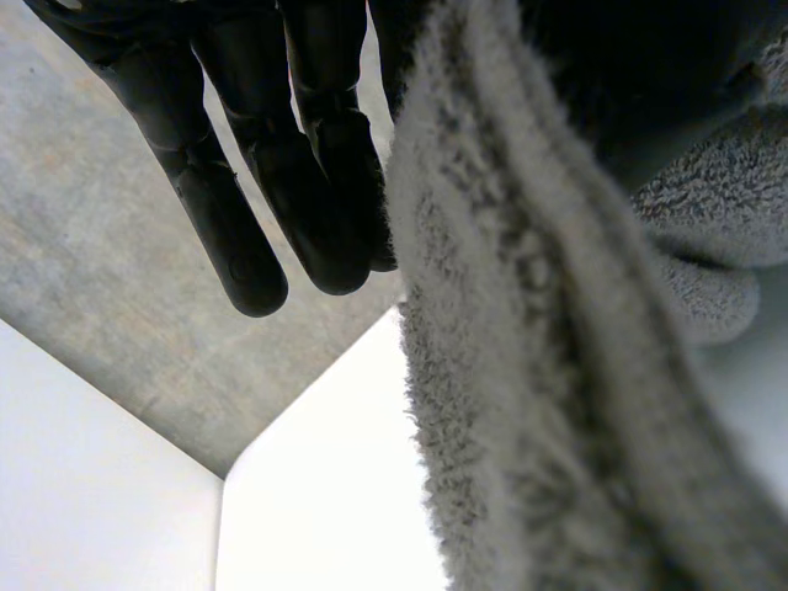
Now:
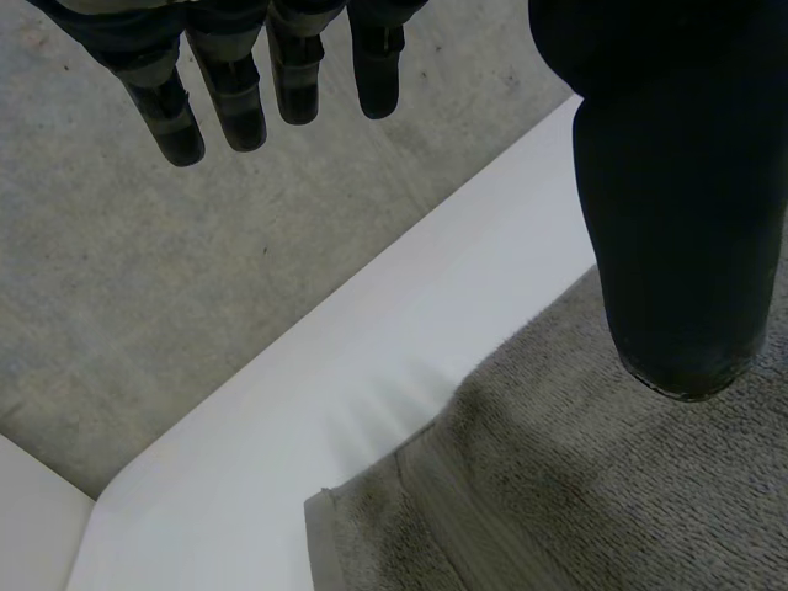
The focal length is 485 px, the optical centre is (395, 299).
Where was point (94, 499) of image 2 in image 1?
[222, 477]
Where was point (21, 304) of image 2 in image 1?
[151, 311]
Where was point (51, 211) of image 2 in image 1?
[169, 227]
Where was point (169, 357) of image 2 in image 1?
[275, 350]
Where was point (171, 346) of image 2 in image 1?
[277, 340]
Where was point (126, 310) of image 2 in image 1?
[236, 311]
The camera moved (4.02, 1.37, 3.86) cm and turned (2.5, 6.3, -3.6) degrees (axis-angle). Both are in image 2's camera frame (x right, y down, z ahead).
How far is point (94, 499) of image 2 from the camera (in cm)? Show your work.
Same point in image 1: (222, 477)
Lens distortion: small
Corrected for the turn = (222, 477) rotated by (-2.5, -6.3, 3.6) degrees = (143, 497)
Parallax in x = 143 − 94 = 49 px
Pixels from centre = 143 − 395 = -252 px
Depth = (focal length × move right − pixels from centre × move ahead) / parallax = (485 × 4.02 − (-252) × 3.86) / 49 = (1949.7 − (-972.72)) / 49 = 2922.42 / 49 = 59.6 cm
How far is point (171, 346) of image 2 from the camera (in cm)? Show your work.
Same point in image 1: (277, 340)
Lens distortion: small
Corrected for the turn = (277, 340) rotated by (-2.5, -6.3, 3.6) degrees = (215, 354)
Parallax in x = 215 − 171 = 44 px
Pixels from centre = 215 − 395 = -180 px
Depth = (focal length × move right − pixels from centre × move ahead) / parallax = (485 × 4.02 − (-180) × 3.86) / 44 = (1949.7 − (-694.8)) / 44 = 2644.5 / 44 = 60.1 cm
